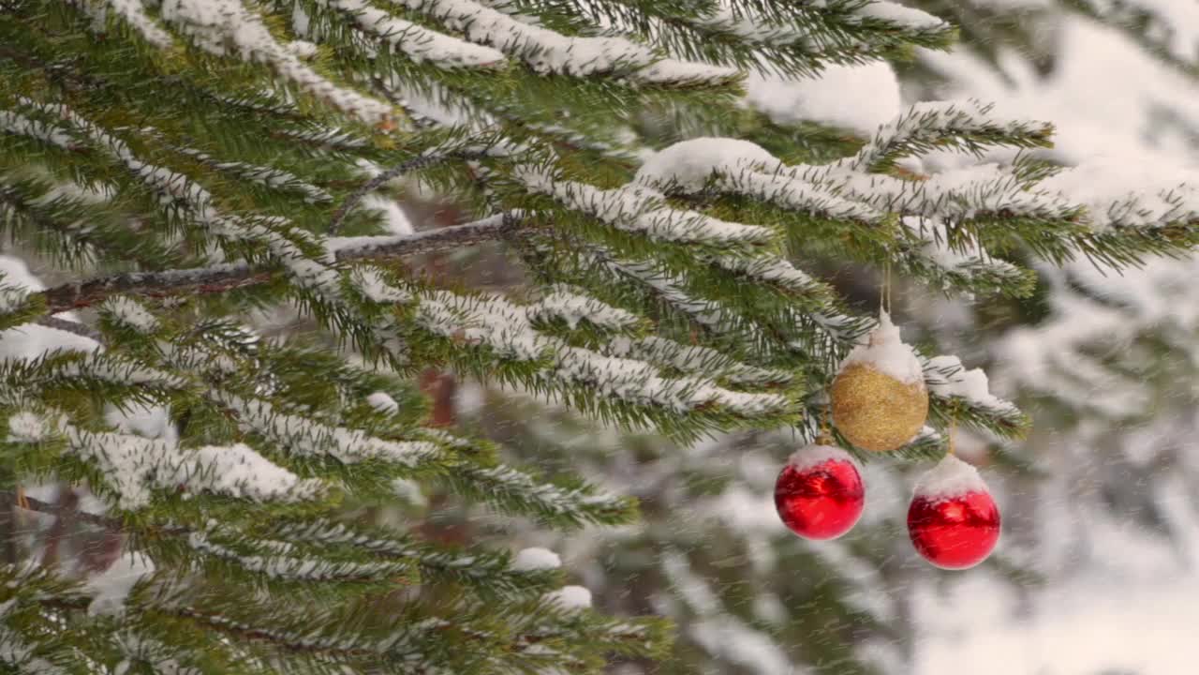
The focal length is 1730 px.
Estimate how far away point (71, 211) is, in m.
1.254
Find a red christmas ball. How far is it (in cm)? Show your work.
Position in the image: (954, 517)
Opposite edges: (946, 457), (958, 568)
Size in the image = √((958 − 946)² + (568 − 457)²) = 112 px
Physical size ≈ 7.2 cm
Distance from the camera = focal length × physical size ÷ size in the image = 1730 × 7.2 ÷ 112 = 111.2 cm
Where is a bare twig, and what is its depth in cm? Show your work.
Position in the image: (258, 277)
Opposite edges: (46, 303), (521, 220)
Size in the image = √((521 − 46)² + (303 − 220)²) = 482 px
Physical size ≈ 29.0 cm
Distance from the camera = focal length × physical size ÷ size in the image = 1730 × 29.0 ÷ 482 = 104.1 cm
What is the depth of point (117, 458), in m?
0.851
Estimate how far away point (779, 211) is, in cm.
85.5
